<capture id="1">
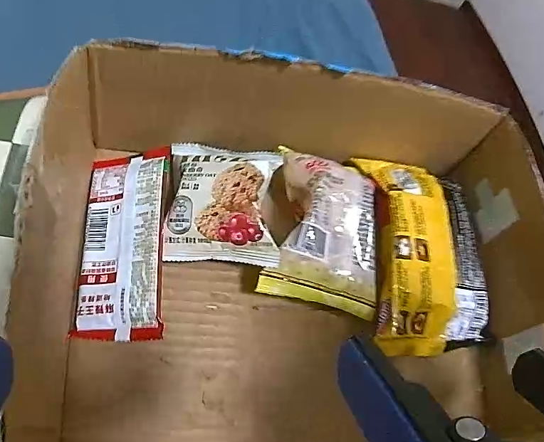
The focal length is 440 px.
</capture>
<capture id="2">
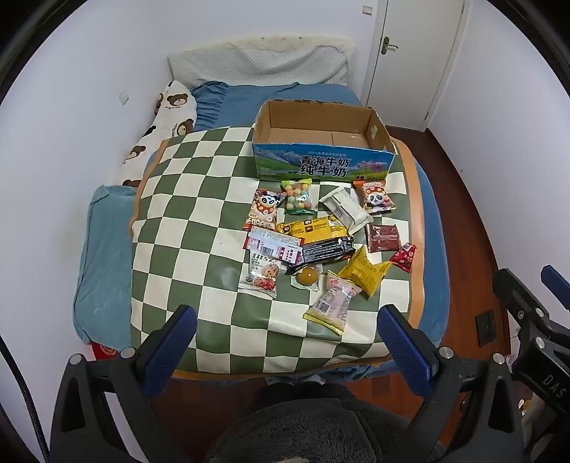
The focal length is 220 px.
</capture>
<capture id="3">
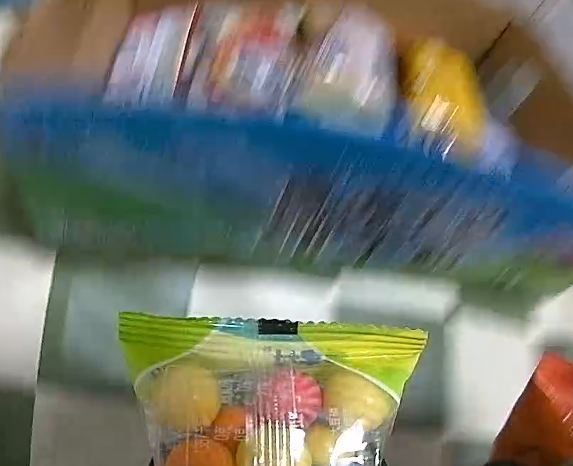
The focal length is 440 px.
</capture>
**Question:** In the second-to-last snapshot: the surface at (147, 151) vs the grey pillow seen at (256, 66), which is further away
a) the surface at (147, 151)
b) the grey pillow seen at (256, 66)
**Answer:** b

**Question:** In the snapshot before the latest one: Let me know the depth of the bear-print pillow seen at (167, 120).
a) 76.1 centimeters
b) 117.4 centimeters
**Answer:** b

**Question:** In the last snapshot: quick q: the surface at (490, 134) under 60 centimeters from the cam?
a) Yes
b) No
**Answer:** a

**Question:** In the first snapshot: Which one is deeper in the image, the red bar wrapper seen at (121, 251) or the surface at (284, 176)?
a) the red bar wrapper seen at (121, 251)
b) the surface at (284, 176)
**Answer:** b

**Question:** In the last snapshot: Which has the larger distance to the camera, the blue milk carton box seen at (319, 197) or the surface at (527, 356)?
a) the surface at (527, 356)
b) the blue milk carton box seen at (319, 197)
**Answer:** a

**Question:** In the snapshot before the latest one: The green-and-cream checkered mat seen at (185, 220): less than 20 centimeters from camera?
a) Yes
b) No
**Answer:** b

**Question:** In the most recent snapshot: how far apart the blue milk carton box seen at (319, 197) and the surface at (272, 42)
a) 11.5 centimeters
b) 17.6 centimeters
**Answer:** b

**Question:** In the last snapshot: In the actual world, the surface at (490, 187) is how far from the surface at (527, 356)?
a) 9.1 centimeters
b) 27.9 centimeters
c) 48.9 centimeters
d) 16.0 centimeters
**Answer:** d

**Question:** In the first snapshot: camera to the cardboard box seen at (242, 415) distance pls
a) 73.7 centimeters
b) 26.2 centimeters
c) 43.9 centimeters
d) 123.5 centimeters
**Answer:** b

